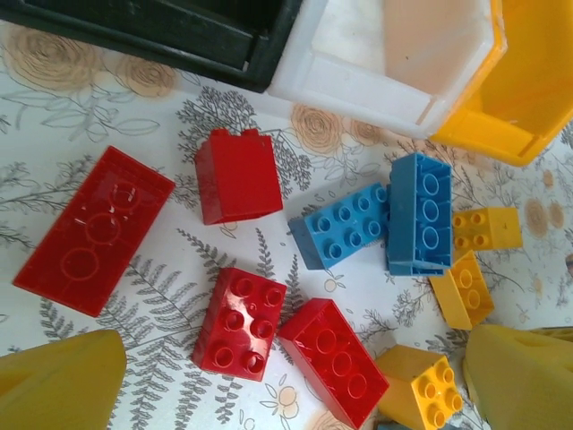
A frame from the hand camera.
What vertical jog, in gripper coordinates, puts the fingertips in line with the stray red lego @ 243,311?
down by 0.043 m
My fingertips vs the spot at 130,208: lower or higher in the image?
lower
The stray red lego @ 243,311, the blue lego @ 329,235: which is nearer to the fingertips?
closer: the stray red lego
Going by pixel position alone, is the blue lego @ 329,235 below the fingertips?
no
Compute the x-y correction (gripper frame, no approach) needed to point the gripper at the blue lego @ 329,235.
right by 0.020 m, down by 0.025 m
